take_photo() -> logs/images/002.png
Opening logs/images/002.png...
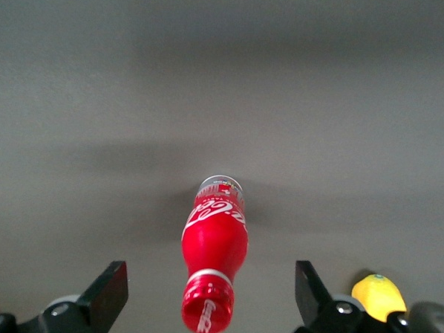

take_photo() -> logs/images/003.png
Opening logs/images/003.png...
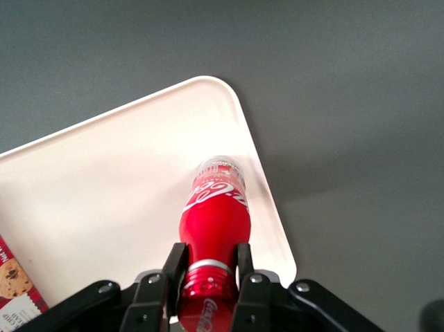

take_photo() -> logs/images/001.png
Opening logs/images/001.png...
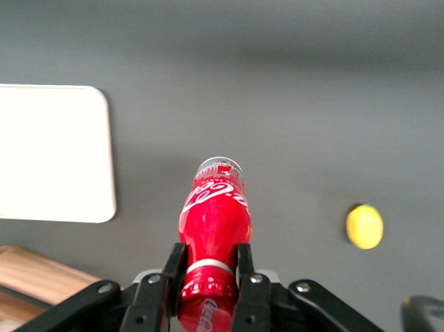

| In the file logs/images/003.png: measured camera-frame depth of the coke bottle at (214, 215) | 15.5 centimetres. |
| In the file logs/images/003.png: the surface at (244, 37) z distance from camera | 24.5 centimetres. |
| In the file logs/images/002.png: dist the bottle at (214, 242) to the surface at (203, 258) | 1.3 centimetres. |
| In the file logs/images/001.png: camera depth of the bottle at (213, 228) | 14.8 centimetres. |
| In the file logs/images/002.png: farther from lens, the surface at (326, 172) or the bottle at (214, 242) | The surface at (326, 172). |
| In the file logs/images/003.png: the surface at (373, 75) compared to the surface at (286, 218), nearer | The surface at (373, 75). |
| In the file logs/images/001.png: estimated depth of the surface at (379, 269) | 53.9 centimetres. |
